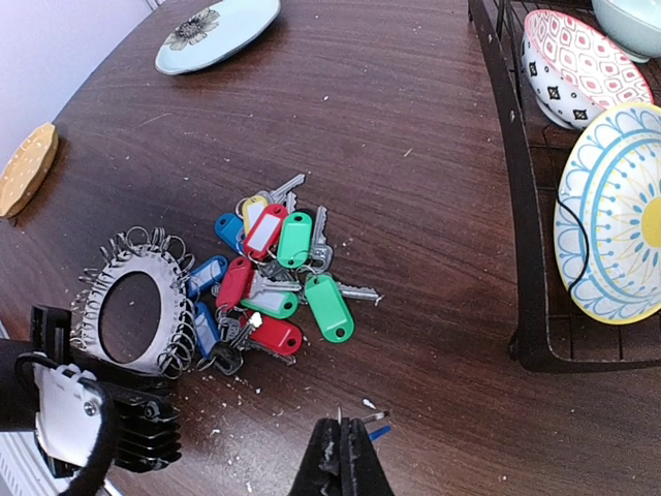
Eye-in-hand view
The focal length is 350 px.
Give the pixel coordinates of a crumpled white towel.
This photo doesn't show any crumpled white towel.

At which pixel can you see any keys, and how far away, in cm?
(274, 284), 25.0 cm

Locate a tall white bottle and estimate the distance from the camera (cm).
There isn't a tall white bottle in this view.

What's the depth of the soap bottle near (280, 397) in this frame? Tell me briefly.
This photo doesn't show any soap bottle.

